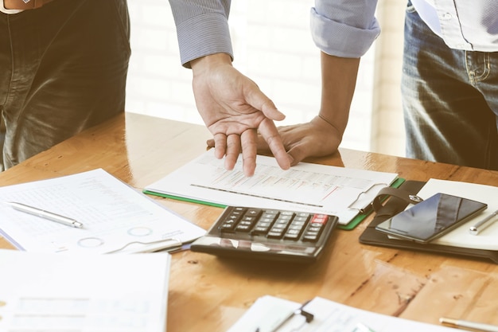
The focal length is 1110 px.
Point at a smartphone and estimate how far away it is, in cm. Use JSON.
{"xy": [431, 217], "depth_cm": 126.1}
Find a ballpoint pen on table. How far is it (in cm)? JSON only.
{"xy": [45, 214], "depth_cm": 130.8}
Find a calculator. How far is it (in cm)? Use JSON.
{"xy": [268, 235], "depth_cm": 122.7}
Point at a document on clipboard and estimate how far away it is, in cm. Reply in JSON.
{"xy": [275, 185], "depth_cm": 142.2}
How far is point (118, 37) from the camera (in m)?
1.796
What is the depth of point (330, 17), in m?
1.651
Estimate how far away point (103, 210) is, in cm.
133.6
